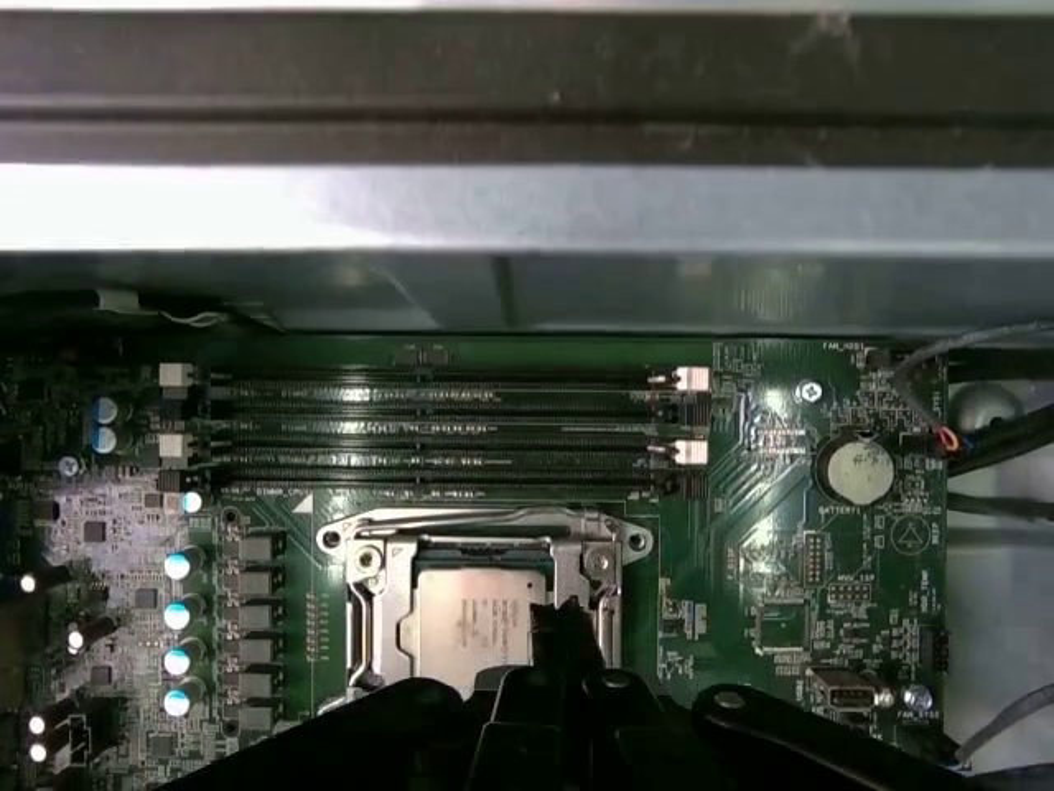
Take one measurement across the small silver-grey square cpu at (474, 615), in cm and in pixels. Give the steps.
True span ≈ 3.4 cm
Endpoints: (470, 685), (477, 570)
Span in the image = sqrt((477 - 470)^2 + (685 - 570)^2) = 115 px
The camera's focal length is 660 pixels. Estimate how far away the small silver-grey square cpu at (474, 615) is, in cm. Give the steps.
Depth = focal length * true span / span in the image = 660 * 3.4 / 115 = 19.5 cm
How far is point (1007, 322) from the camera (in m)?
0.164
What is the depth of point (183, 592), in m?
0.202
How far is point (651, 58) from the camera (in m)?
0.050
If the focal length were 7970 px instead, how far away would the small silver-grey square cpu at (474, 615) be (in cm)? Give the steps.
Depth = focal length * true span / span in the image = 7970 * 3.4 / 115 = 235.6 cm
